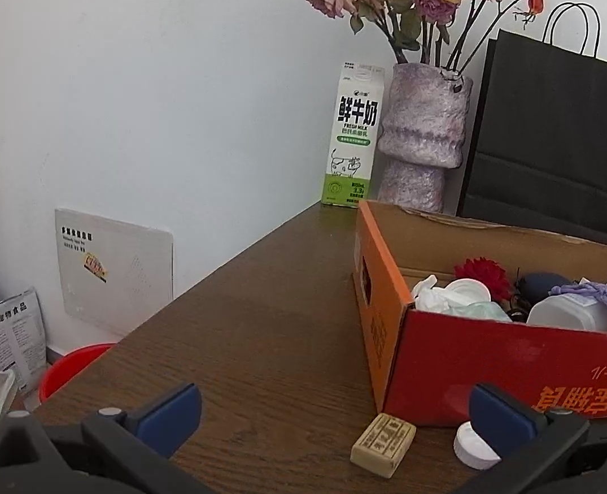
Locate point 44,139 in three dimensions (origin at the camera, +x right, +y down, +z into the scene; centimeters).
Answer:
(-72.3, -30.9, 99.0)

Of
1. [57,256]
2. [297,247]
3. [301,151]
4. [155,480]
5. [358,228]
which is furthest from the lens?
[57,256]

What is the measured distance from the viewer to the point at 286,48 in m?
0.73

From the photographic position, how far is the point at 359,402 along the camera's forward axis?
8.91 inches

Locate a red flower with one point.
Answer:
[484,274]

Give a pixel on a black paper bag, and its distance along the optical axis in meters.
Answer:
[554, 141], 0.529 meters

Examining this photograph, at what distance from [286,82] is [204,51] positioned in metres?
0.20

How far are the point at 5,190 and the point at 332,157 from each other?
1.10 metres

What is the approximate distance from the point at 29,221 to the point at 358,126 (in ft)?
3.39

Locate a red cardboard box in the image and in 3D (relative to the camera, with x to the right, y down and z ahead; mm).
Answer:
[554,373], at (133, 65, 188)

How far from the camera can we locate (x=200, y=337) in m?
0.27

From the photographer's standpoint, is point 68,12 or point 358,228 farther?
point 68,12

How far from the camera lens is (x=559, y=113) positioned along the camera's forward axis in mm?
518

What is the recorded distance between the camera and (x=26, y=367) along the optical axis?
110.9cm

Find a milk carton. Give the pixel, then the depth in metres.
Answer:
[354, 135], 0.639 metres

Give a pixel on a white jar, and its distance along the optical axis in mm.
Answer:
(571,313), 211 mm

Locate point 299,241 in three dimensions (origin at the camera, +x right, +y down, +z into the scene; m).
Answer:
(-0.005, -0.007, 0.485)

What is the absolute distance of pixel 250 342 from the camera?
274 millimetres

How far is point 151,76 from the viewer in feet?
2.73

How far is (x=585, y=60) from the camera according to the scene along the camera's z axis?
48.5cm

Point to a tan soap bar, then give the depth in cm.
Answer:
(385,445), 17.9 cm

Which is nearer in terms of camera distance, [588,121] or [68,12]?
[588,121]
